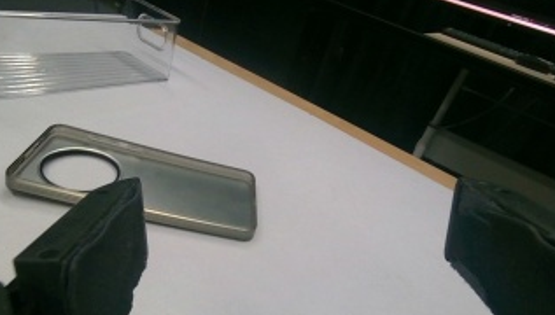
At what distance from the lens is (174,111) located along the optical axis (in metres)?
0.40

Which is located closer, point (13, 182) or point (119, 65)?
point (13, 182)

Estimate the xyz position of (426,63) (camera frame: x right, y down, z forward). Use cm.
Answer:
(62.8, -39.5, 165.2)

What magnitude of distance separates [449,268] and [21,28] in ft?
1.32

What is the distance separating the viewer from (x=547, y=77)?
1.12 m

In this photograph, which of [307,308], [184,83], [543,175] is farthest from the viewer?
[543,175]

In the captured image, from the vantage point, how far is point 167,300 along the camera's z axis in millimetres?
202

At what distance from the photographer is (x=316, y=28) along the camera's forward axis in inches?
62.13

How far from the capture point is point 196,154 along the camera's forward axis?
1.114 ft

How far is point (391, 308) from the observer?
0.807ft

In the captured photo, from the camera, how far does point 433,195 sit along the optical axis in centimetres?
41.1

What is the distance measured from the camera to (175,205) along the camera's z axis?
10.42 inches

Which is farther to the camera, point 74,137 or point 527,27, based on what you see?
point 527,27

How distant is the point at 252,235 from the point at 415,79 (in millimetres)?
1601

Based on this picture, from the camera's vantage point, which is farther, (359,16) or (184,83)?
(359,16)

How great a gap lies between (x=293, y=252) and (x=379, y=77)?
5.144ft

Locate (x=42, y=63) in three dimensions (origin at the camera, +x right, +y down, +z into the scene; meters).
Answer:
(-0.221, -0.088, 0.351)

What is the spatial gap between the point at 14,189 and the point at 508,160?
1.79 metres

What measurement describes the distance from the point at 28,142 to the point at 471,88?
5.645 ft

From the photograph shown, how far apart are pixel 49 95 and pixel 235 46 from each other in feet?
4.41

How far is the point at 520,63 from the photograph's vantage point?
126.0 cm

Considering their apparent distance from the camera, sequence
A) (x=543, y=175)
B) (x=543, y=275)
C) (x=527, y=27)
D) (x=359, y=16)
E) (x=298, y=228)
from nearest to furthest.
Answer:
(x=543, y=275)
(x=298, y=228)
(x=359, y=16)
(x=527, y=27)
(x=543, y=175)

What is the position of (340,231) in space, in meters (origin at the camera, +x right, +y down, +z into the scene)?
(0.050, 0.059, 0.302)
